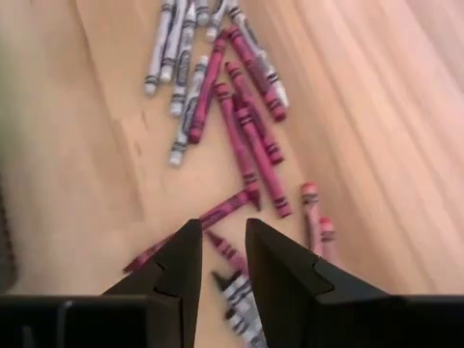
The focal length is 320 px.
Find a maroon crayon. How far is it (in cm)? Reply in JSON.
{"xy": [273, 102], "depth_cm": 21.9}
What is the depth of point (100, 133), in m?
0.213
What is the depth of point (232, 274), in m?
0.196
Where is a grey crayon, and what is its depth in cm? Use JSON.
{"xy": [151, 85], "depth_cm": 21.7}
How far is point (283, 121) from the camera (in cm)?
22.3
